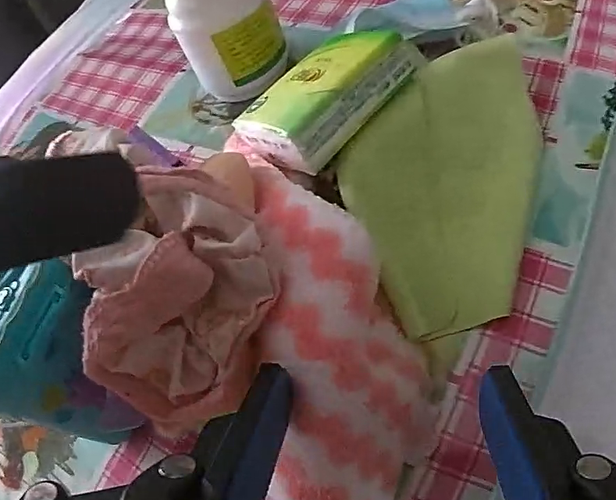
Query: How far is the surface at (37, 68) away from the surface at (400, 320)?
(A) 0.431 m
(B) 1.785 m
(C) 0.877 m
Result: A
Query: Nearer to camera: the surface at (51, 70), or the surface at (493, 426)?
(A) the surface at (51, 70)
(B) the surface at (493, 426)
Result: B
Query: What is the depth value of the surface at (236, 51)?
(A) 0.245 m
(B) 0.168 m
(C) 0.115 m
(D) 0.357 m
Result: A
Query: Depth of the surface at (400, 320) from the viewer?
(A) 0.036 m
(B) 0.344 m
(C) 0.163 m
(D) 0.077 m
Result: C
